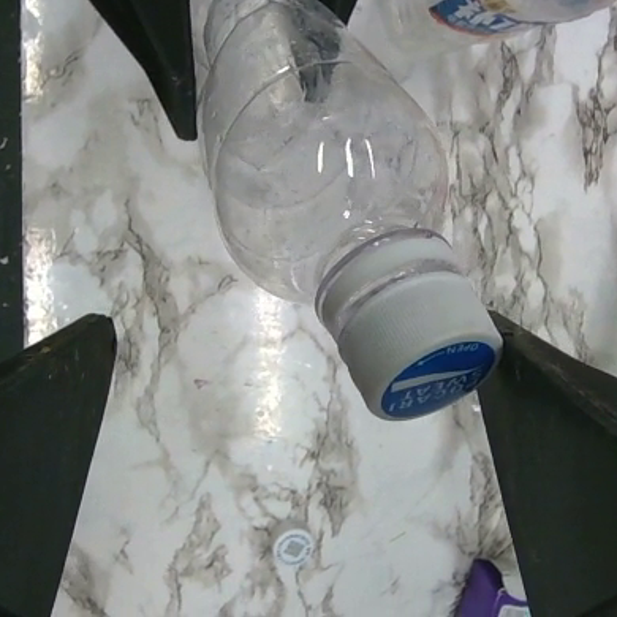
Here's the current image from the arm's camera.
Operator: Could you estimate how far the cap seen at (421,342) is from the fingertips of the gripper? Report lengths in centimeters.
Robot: 4.3 centimeters
